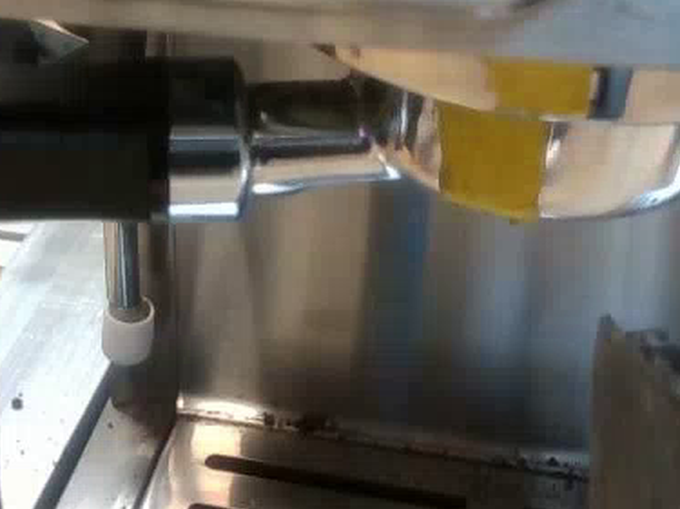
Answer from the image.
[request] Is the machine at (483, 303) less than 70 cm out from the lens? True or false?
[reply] True
